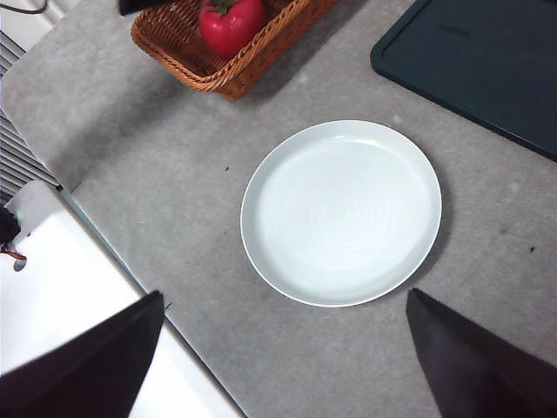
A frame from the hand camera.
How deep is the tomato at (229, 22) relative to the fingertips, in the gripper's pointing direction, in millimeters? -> Still 393 millimeters.
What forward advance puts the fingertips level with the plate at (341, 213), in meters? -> That'd be 0.241 meters.
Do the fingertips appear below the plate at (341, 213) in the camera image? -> Yes.
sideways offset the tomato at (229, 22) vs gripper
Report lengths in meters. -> 0.064 meters left to line up with the tomato at (229, 22).
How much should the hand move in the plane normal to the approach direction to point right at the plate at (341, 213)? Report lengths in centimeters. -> Aligning the claw with the plate at (341, 213) in the end effector's frame takes 5.3 centimeters right and 6.8 centimeters down.
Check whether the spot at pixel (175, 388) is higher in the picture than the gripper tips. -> No.
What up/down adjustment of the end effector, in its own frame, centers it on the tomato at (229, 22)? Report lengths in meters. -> The gripper's vertical error to the tomato at (229, 22), expressed in its own frame, is 0.107 meters up.
